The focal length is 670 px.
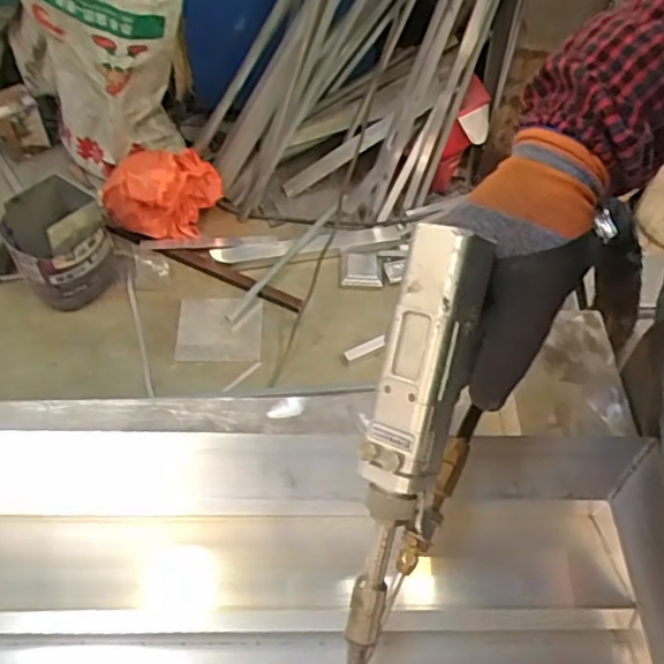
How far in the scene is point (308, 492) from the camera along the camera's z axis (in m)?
0.463

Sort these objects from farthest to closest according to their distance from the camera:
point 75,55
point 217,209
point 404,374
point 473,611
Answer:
1. point 217,209
2. point 75,55
3. point 473,611
4. point 404,374

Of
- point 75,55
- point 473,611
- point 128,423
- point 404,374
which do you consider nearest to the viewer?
point 404,374

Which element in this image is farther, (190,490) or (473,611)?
(190,490)

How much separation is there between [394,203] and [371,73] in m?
0.330

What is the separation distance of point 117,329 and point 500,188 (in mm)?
1260

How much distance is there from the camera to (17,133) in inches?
67.13

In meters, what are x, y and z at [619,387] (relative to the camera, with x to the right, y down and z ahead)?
(0.252, 0.049, 0.589)

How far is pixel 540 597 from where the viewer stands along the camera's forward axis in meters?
0.438

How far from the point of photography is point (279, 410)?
0.601 m

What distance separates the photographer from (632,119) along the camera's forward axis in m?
0.357

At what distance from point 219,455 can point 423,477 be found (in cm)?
18.5

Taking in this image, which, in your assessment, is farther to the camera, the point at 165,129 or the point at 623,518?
the point at 165,129

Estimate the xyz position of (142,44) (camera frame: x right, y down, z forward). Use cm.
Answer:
(-37.3, -56.5, 132.2)

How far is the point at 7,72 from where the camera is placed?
175.5 cm

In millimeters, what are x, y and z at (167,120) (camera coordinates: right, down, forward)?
(-447, -575, 1830)

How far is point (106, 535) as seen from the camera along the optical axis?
46.6 cm

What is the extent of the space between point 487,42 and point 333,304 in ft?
2.420

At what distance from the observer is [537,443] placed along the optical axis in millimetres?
494

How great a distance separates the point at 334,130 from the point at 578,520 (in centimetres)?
144.1

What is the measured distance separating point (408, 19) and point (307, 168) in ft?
1.413

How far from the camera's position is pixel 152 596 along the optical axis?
42.4cm

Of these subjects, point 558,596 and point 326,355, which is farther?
point 326,355
